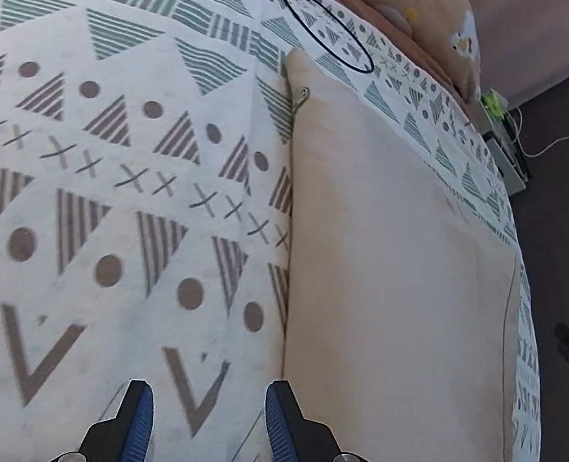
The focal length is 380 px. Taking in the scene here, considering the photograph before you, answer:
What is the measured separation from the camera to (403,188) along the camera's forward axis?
30.7 cm

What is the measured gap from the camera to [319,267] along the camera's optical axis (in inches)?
8.81

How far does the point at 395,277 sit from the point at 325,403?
0.10m

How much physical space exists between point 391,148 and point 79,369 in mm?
292

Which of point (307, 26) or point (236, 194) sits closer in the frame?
point (236, 194)

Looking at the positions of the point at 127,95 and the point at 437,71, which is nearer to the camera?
the point at 127,95

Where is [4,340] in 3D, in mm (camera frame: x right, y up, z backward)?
(-117, -43, -121)

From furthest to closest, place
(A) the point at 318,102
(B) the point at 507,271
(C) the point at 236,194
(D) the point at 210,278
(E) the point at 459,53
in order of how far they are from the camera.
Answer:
(E) the point at 459,53 → (B) the point at 507,271 → (A) the point at 318,102 → (C) the point at 236,194 → (D) the point at 210,278

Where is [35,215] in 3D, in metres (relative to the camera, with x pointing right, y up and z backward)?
(-0.119, 0.012, -0.154)

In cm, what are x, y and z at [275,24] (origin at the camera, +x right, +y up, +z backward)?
(0.1, 25.6, -41.6)

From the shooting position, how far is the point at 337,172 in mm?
257

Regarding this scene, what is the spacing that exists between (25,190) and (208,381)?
0.14m

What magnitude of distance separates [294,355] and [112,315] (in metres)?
0.10

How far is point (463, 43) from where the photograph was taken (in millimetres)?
854

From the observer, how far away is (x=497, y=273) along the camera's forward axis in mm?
386

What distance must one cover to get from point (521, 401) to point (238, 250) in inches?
21.56

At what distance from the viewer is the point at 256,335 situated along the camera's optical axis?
0.21m

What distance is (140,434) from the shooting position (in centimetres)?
8.6

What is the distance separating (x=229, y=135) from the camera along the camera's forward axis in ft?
0.87

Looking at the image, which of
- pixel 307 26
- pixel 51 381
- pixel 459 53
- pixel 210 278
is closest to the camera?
pixel 51 381

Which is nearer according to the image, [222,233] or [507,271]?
[222,233]

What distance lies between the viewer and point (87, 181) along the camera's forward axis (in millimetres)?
180

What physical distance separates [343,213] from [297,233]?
0.109 feet
